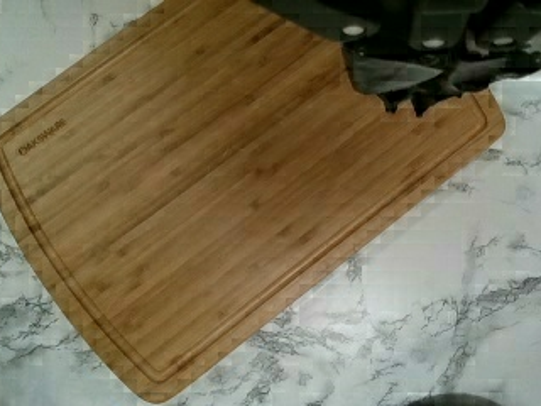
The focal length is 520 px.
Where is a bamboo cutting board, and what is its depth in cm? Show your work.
Pixel: (202, 195)
Edge pixels: (134, 23), (330, 270)
Apparent span = √((330 − 134)² + (270 − 23)²) = 315 px
Real span ≈ 29.5 cm
Depth = focal length × real span ÷ apparent span = 520 × 29.5 ÷ 315 = 48.7 cm
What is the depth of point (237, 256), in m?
0.450
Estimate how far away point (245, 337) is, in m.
0.443
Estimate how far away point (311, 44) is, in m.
0.485
